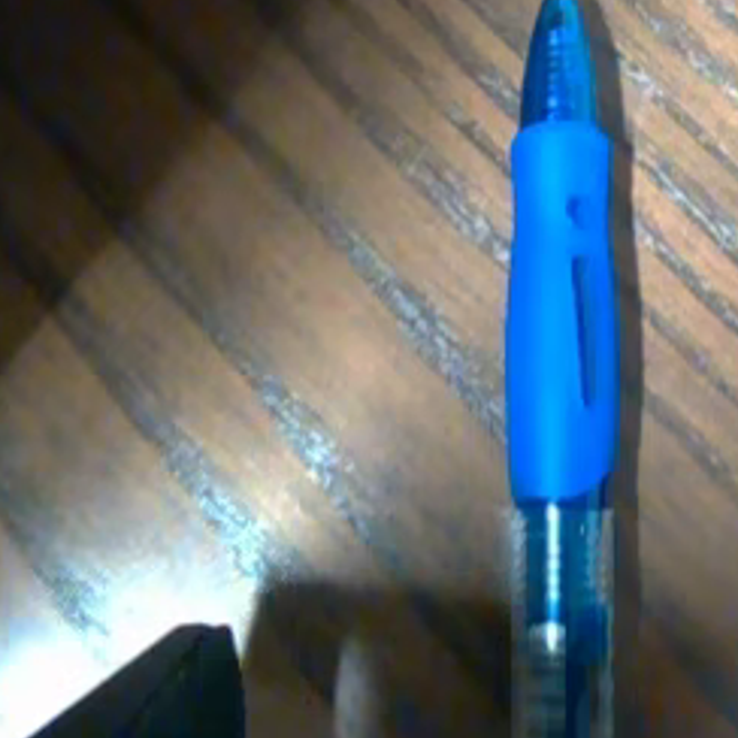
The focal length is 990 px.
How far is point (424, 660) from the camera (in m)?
0.106
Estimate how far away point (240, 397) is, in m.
0.110
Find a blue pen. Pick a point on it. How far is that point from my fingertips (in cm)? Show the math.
Where the fingertips would meet: pixel (482, 694), depth ~ 9.5 cm
Blue pen: pixel (564, 358), depth ~ 10.1 cm
Forward = object depth - fingertip depth = 10.1 - 9.5 = 0.6 cm
Right of the fingertips ~ 0.8 cm
Down from the fingertips ~ -3.2 cm
Total distance = sqrt(forward**2 + right**2 + down**2) = sqrt(0.6**2 + 0.8**2 + (-3.2)**2) = 3.4 cm
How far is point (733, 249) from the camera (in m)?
0.115
